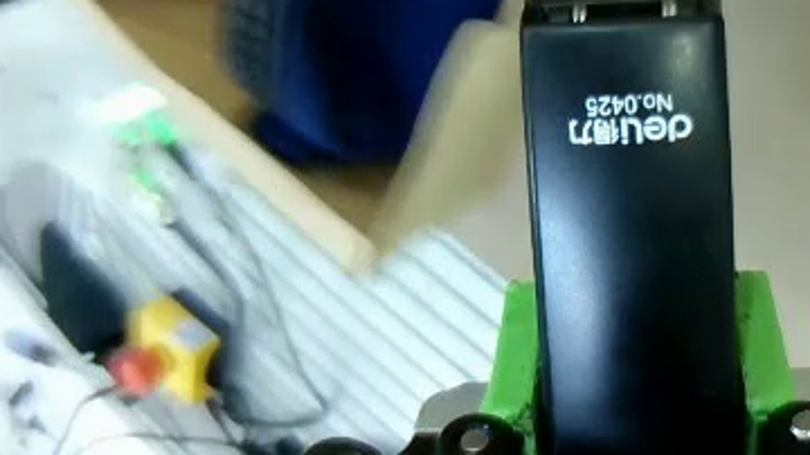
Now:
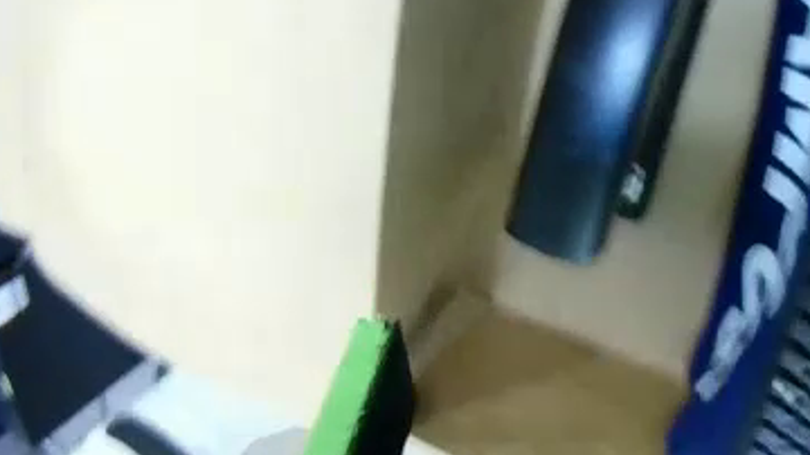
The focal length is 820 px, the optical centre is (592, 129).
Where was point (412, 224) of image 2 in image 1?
out of view
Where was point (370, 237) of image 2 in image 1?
out of view
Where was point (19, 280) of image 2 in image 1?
out of view
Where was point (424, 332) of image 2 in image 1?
out of view
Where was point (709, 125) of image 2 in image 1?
out of view
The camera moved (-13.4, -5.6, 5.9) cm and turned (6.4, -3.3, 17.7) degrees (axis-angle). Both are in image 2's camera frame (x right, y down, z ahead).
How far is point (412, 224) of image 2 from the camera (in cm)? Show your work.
Same point in image 1: out of view, so can't triangulate
Estimated depth ≈ 22.3 cm
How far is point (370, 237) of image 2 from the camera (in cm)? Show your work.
Same point in image 1: out of view, so can't triangulate
Estimated depth ≈ 20.7 cm
